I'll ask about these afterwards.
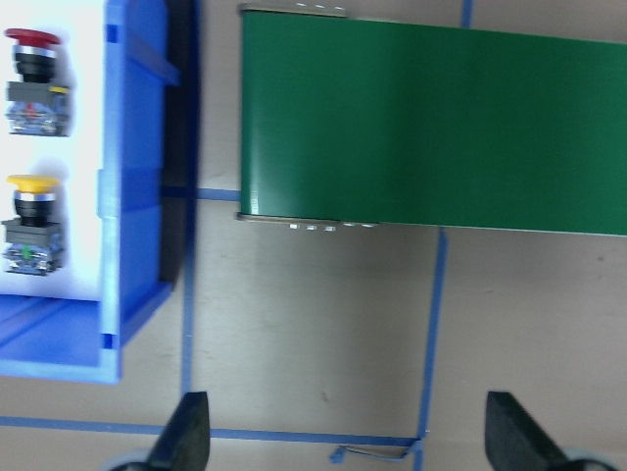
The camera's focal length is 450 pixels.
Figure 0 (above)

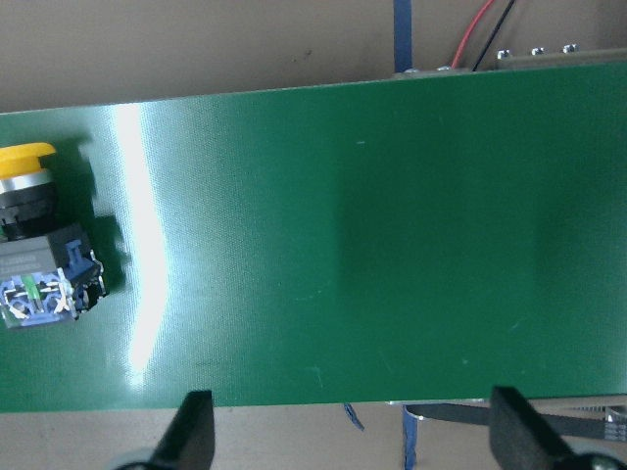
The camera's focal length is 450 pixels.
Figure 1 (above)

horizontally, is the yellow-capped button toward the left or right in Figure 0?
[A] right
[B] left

B

